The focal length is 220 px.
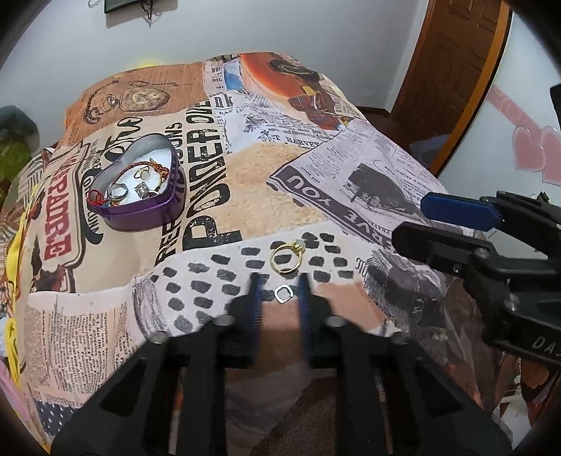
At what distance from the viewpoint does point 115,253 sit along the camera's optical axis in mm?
150

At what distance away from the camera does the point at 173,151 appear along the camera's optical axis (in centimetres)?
17.4

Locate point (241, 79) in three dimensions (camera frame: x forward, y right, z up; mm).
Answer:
(510, -115, 422)

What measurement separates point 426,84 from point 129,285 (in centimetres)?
216.6

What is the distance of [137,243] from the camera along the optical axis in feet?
0.519

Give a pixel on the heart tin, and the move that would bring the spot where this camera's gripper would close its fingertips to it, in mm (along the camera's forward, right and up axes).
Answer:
(139, 185), offset (33, -129, 71)

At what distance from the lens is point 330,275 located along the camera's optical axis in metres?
0.132

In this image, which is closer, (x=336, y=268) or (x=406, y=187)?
(x=336, y=268)

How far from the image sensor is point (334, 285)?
12.7cm

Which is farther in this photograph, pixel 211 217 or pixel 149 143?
pixel 149 143

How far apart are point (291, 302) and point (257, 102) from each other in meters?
0.377

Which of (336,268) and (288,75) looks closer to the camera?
(336,268)

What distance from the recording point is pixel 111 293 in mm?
126

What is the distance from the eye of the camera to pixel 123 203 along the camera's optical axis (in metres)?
0.154

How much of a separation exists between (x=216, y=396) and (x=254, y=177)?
0.539ft

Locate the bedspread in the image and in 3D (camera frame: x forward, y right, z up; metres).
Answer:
(245, 196), at (0.165, -0.028, 0.023)

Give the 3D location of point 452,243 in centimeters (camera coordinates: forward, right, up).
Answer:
(7.4, 7.7, -0.8)

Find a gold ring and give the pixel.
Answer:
(288,259)

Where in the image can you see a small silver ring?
[282, 294]

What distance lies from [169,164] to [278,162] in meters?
0.103

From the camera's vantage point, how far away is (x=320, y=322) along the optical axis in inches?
3.21
